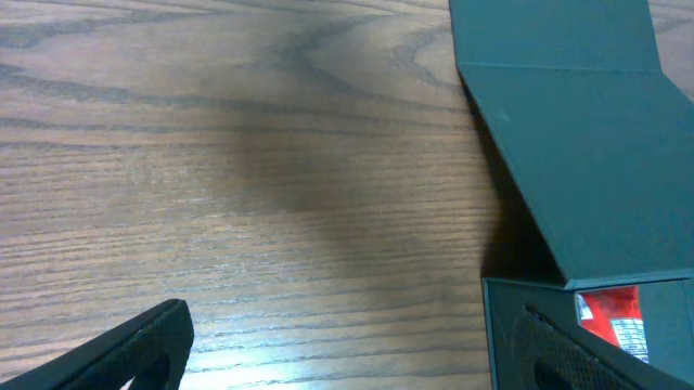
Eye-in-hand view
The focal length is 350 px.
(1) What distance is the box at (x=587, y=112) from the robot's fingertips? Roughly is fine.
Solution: 11 in
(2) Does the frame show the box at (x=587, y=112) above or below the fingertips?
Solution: above
